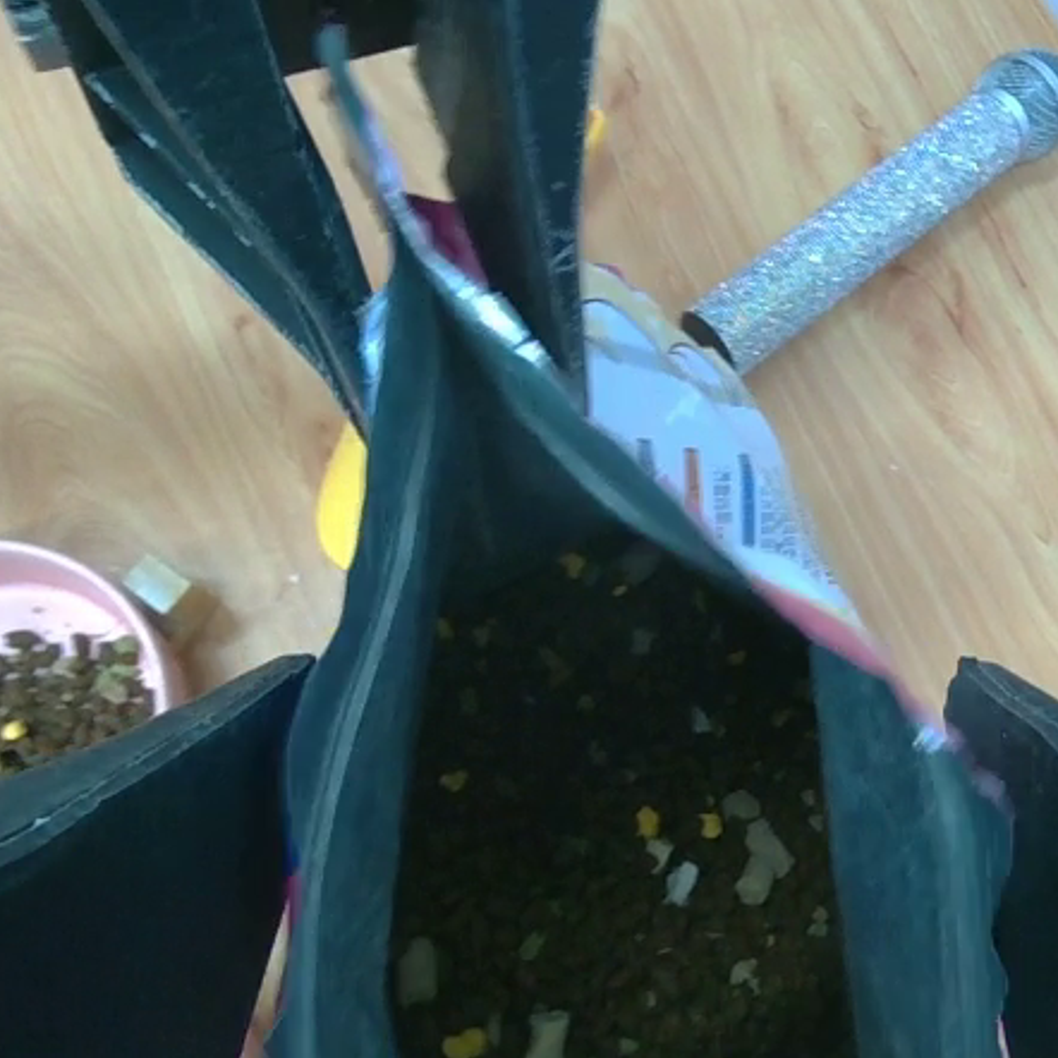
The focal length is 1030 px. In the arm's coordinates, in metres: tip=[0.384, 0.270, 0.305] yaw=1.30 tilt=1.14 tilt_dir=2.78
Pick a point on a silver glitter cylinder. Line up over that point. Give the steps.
Silver glitter cylinder: pixel (1001, 128)
Where the gripper would land: (524, 778)
Error right in the image: about 0.210 m
Error up in the image: about 0.296 m
Image right, in the arm's axes = (cos(yaw), sin(yaw)) = (cos(1.30), sin(1.30)) = (0.267, 0.964)
Image up, in the arm's axes = (-sin(yaw), cos(yaw)) = (-0.964, 0.267)
Move = error right * image right + error up * image up = 0.210 * (0.267, 0.964) + 0.296 * (-0.964, 0.267) = (-0.229, 0.281) m
Target = tip + move = (0.384, 0.270) + (-0.229, 0.281) = (0.155, 0.551) m
Length of the move = sqrt((-0.229)^2 + 0.281^2) = 0.362 m
Lined up before the move (within 0.02 m)? 0.362 >= 0.02, so no
